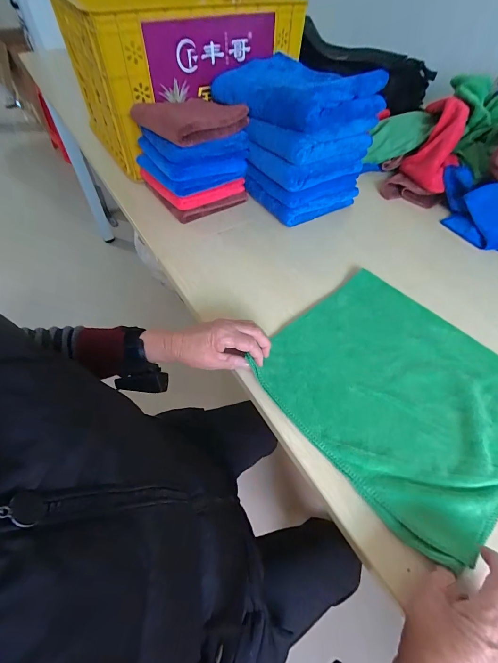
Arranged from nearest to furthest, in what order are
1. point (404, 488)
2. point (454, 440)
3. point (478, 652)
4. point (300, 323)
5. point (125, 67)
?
point (478, 652)
point (404, 488)
point (454, 440)
point (300, 323)
point (125, 67)

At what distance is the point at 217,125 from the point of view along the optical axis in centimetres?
56.5

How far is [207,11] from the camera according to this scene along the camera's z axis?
0.629m

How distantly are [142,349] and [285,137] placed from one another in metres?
0.443

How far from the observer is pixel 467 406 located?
40.5 cm

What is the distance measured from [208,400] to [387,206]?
24.55 inches

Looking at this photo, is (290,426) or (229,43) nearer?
(290,426)

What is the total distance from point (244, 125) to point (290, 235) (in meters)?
0.225

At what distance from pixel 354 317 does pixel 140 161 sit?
554 mm

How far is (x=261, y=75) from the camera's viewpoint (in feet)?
1.984

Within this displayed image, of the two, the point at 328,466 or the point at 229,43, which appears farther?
the point at 229,43

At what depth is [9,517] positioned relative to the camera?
5.42 inches

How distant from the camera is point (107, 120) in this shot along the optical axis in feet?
2.575

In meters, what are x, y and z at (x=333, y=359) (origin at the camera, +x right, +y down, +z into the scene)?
(0.123, 0.042, 0.444)

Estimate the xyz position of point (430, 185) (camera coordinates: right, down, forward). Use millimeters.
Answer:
(443, -356, 741)

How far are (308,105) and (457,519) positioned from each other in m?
0.597

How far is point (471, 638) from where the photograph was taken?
0.230 metres

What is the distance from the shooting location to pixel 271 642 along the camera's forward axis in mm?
394

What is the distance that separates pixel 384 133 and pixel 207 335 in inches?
33.65

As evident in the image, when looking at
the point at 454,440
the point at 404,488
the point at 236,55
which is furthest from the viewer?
the point at 236,55

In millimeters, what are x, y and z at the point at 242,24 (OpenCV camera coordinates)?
(-13, -646, 640)

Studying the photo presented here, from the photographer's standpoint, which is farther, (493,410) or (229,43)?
(229,43)

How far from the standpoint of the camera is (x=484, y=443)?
0.374m
